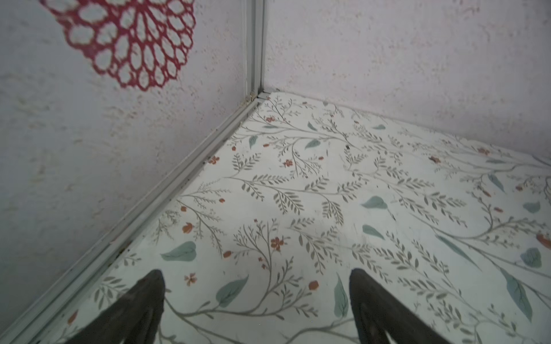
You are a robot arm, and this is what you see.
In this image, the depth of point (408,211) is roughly 22.0 centimetres.
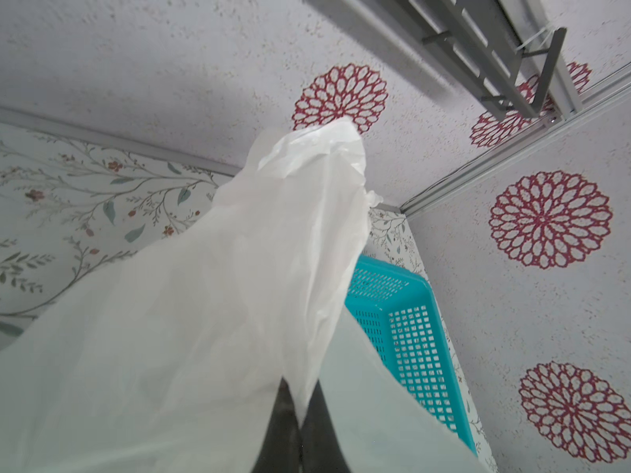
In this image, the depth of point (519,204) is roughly 66.9 centimetres.
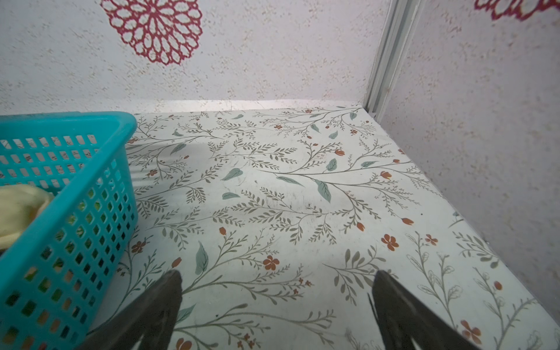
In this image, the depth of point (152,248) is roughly 20.1 centimetres.
